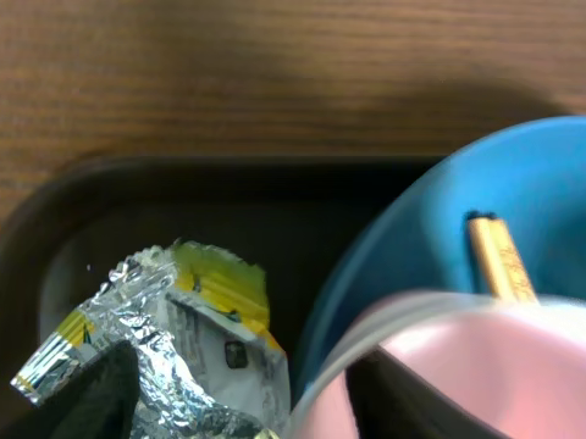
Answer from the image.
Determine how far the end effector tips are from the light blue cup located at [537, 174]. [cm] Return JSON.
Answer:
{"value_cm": 11.6}
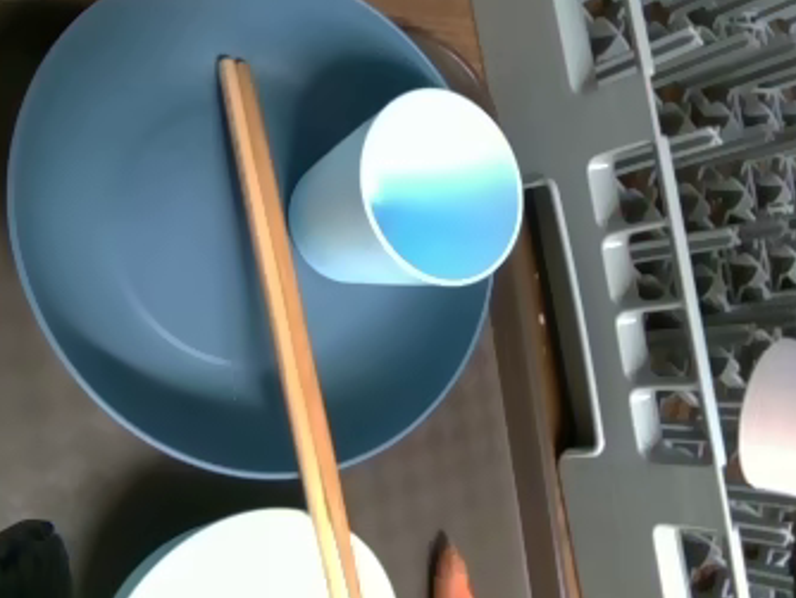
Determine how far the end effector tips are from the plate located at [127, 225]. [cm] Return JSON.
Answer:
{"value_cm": 24.9}
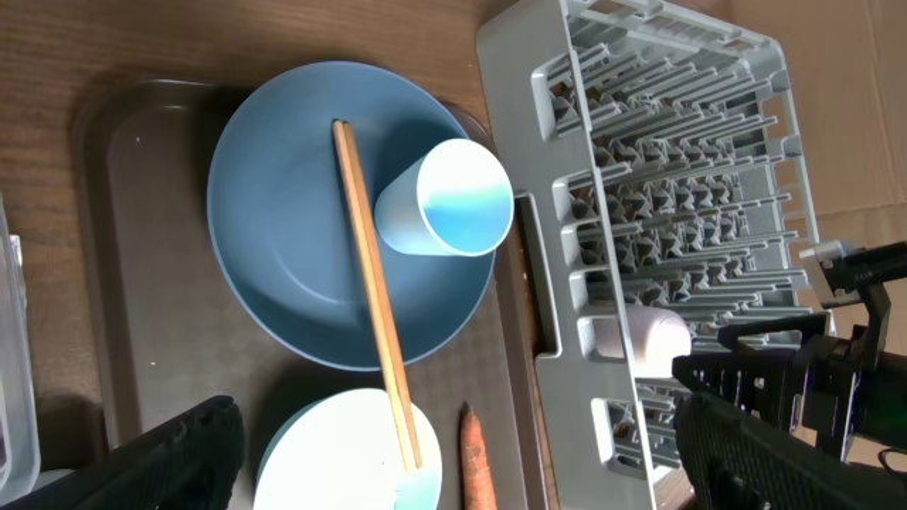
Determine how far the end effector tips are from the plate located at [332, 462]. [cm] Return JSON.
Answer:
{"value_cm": 24.6}
